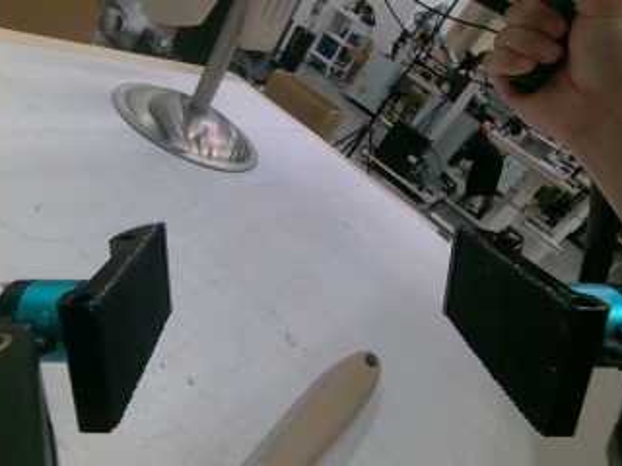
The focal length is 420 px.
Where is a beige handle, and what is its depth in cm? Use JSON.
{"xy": [341, 391], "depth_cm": 20.9}
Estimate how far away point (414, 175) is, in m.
3.048
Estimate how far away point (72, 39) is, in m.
1.752
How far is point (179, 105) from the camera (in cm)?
40.7
